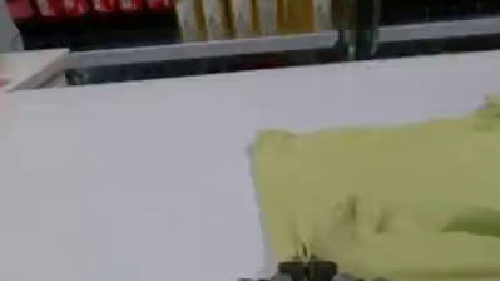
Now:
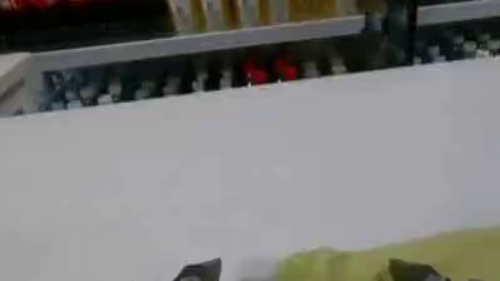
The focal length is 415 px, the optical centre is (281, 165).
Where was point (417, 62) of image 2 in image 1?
hidden
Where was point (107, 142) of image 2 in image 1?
[134, 101]
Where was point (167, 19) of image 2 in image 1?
[175, 29]
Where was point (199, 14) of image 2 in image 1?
[202, 26]
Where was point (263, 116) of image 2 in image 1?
[241, 88]
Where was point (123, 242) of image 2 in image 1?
[148, 145]
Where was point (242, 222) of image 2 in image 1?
[219, 137]
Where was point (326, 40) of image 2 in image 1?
[305, 51]
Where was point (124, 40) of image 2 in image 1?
[140, 45]
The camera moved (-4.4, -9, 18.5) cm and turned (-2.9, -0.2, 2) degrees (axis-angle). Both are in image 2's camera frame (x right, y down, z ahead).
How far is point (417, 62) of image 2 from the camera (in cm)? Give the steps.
Same point in image 1: hidden, so can't triangulate
Depth by eye ≈ 109.4 cm
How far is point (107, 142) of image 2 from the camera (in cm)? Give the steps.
Same point in image 1: (134, 101)
Lens distortion: small
With the camera's turn undone = (134, 101) rotated by (2.9, 0.2, -2) degrees = (132, 85)
Disparity in y = 85 − 142 = -57 px
Pixels from centre = 85 − 165 = -80 px
Depth = (focal length × move down − pixels from centre × move ahead) ÷ disparity = (415 × (-9) − (-80) × 18.5) ÷ (-57) = (-3735 − (-1480)) ÷ (-57) = -2255 ÷ (-57) = 39.6 cm
